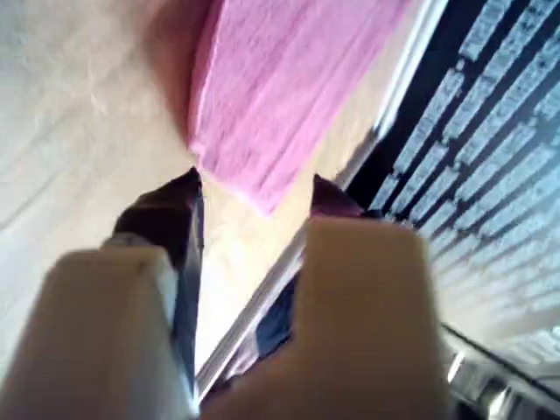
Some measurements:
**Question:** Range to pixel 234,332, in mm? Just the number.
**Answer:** 642

